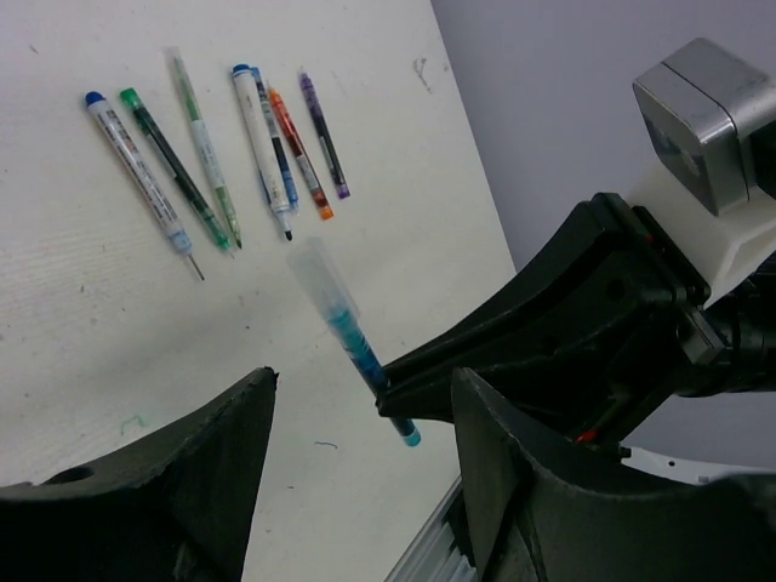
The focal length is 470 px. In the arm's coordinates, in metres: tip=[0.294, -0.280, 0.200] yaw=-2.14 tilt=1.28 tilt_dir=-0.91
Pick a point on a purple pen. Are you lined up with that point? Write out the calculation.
Purple pen: at (308, 90)
Where the gripper would land if it went straight down: (128, 399)
Error right in the picture ~ 0.107 m
Error up in the picture ~ 0.275 m
Picture right, in the arm's axes = (cos(yaw), sin(yaw)) = (cos(-2.14), sin(-2.14)) = (-0.539, -0.842)
Picture up, in the arm's axes = (-sin(yaw), cos(yaw)) = (0.842, -0.539)
Move = error right * picture right + error up * picture up = 0.107 * (-0.539, -0.842) + 0.275 * (0.842, -0.539) = (0.174, -0.238) m
Target = tip + move = (0.294, -0.280) + (0.174, -0.238) = (0.468, -0.518) m
Distance to move = sqrt(0.174**2 + (-0.238)**2) = 0.295 m
Lined up (within 0.02 m)? 0.295 >= 0.02, so no
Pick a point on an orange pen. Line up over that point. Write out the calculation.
Orange pen: at (289, 130)
Where the gripper would land if it went straight down: (128, 399)
Error right in the picture ~ 0.089 m
Error up in the picture ~ 0.223 m
Picture right, in the arm's axes = (cos(yaw), sin(yaw)) = (cos(-2.14), sin(-2.14)) = (-0.539, -0.842)
Picture up, in the arm's axes = (-sin(yaw), cos(yaw)) = (0.842, -0.539)
Move = error right * picture right + error up * picture up = 0.089 * (-0.539, -0.842) + 0.223 * (0.842, -0.539) = (0.140, -0.195) m
Target = tip + move = (0.294, -0.280) + (0.140, -0.195) = (0.434, -0.475) m
Distance to move = sqrt(0.140**2 + (-0.195)**2) = 0.240 m
Lined up already (within 0.02 m)? 0.240 >= 0.02, so no
